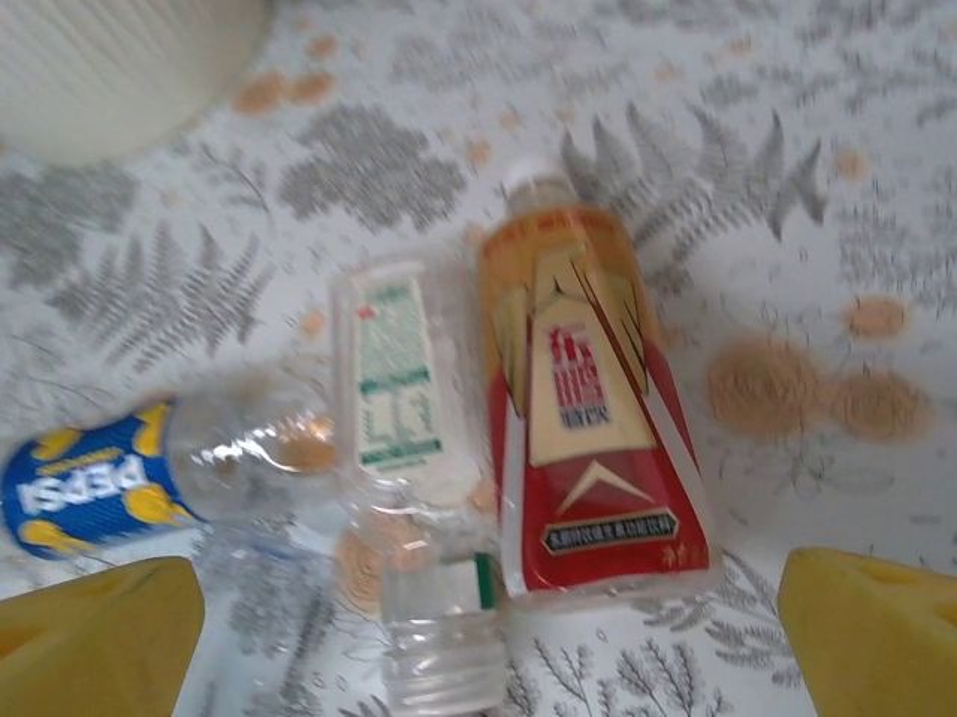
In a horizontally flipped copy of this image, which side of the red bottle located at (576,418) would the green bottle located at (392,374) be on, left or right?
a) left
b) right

b) right

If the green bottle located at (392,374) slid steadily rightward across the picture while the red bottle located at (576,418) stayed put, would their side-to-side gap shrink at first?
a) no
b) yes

b) yes

